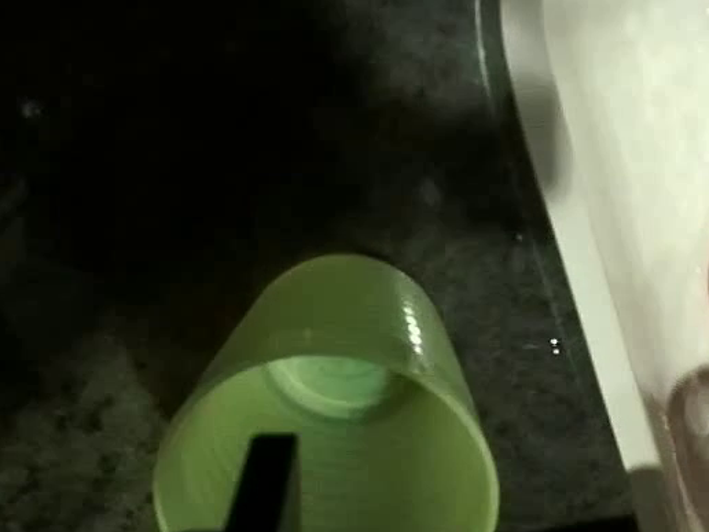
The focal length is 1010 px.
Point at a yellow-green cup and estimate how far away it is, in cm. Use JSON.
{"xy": [384, 481], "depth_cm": 26.7}
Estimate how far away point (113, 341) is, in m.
0.298
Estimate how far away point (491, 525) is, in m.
0.222
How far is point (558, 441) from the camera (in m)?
0.310
